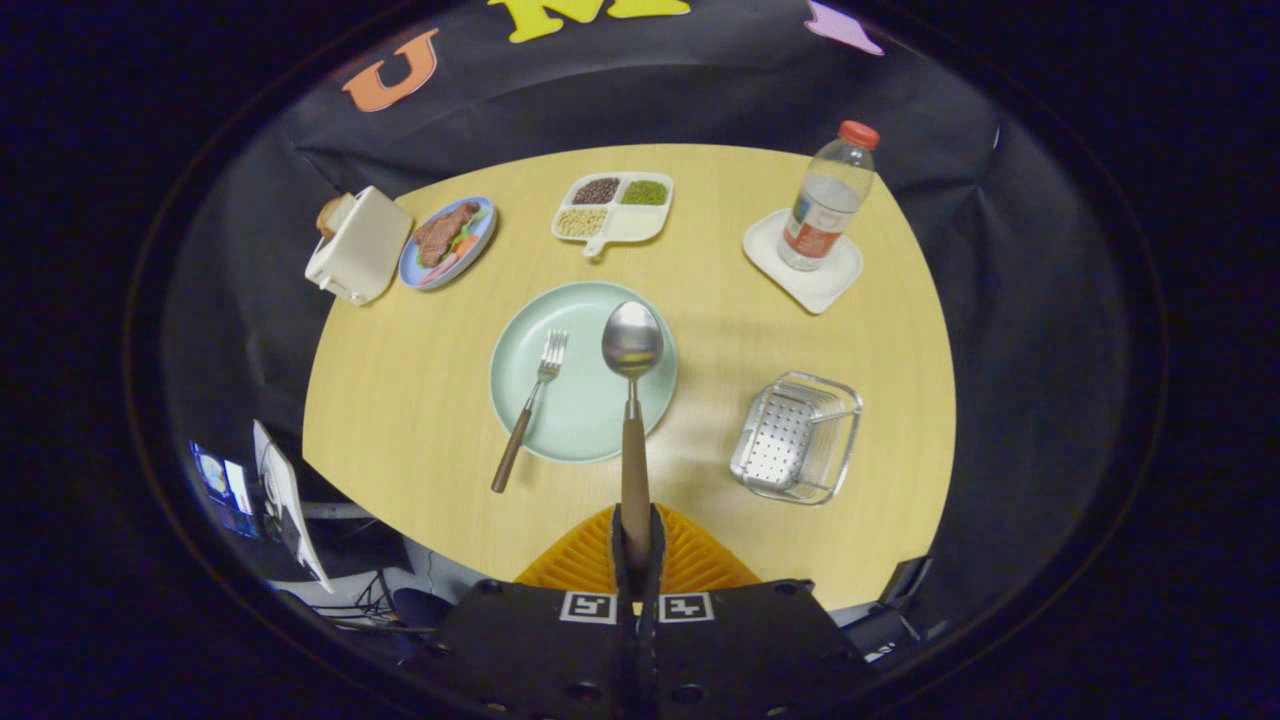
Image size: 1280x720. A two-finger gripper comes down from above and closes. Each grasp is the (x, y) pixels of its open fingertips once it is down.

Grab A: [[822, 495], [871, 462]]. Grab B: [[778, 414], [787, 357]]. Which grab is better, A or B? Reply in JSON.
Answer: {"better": "B", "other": "slips"}

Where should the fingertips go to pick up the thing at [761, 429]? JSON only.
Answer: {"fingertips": [[814, 452], [866, 421]]}

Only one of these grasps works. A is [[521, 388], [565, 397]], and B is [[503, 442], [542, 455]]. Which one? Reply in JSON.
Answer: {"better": "B", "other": "off_balance"}

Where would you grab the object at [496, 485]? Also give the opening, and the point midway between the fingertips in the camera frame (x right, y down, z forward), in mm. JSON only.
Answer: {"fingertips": [[502, 437], [544, 453]], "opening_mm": 54, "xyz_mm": [-129, 93, 303]}

